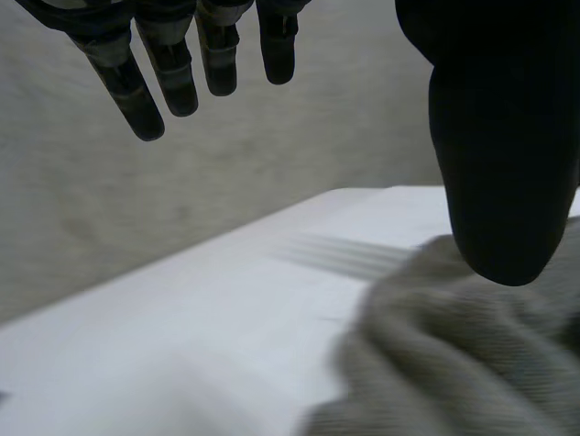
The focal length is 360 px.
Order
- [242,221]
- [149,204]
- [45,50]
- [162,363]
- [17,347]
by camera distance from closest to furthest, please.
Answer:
[162,363], [17,347], [45,50], [149,204], [242,221]

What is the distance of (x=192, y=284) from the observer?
20.69 inches

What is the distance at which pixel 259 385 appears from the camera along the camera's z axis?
28.9 centimetres

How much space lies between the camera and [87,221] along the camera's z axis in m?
0.593

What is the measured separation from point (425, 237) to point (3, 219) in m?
0.612

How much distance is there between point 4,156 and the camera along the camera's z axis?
51.4 cm

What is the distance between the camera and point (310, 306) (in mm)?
394

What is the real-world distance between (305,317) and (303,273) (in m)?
0.112

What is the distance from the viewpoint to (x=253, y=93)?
78.8cm

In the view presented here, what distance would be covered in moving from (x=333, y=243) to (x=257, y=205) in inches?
11.81

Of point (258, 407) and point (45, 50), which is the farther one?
point (45, 50)

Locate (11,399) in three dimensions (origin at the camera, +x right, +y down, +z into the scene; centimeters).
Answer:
(-26.1, 17.0, 33.4)

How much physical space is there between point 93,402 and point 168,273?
0.300m

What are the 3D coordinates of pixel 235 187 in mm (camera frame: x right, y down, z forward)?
(-117, -65, 778)

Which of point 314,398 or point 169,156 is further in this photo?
point 169,156

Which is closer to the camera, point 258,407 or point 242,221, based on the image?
point 258,407

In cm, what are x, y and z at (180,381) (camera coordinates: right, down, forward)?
(-9.5, 14.3, 31.2)

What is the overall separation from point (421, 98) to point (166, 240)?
1.000 meters

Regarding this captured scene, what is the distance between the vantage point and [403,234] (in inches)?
21.28

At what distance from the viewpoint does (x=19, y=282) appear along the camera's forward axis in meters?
0.537

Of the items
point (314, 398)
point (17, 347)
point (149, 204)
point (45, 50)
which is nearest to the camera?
point (314, 398)

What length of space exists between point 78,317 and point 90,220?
17.0 cm

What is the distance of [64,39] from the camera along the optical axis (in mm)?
552
